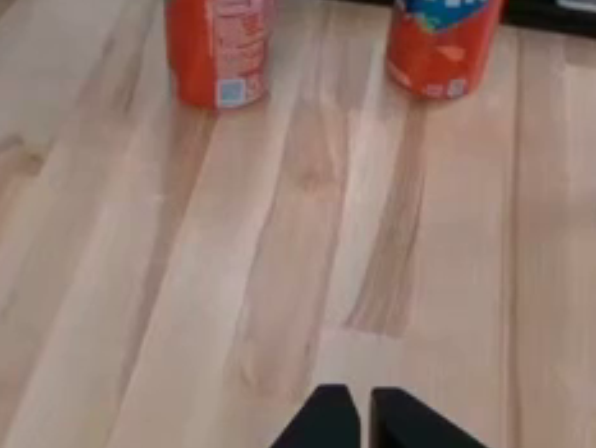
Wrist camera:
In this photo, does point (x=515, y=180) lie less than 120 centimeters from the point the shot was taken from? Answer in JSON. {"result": true}
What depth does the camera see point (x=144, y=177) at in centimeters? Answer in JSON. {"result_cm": 48.7}
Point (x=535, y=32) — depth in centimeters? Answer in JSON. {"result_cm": 60.2}
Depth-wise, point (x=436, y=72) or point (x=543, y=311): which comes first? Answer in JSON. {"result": "point (x=543, y=311)"}
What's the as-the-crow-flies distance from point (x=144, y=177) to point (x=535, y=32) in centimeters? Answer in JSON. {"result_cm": 30.3}
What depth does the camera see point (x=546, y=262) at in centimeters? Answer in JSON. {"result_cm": 46.4}
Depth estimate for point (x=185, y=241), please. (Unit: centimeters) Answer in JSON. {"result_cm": 45.7}
